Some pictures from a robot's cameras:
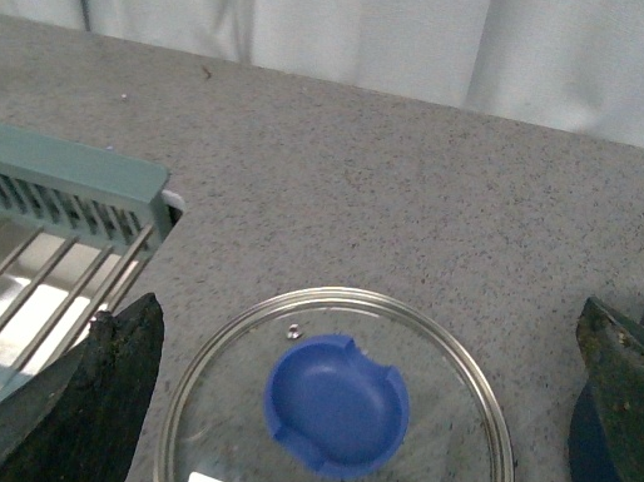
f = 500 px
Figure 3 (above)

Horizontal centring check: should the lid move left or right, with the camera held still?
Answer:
right
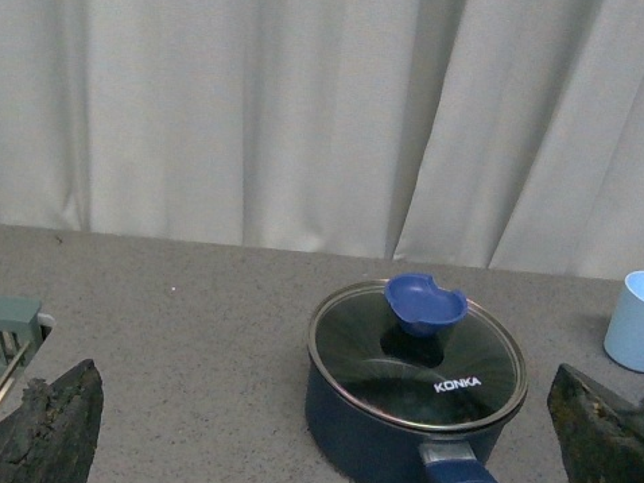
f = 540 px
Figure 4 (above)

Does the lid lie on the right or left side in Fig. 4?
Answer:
right
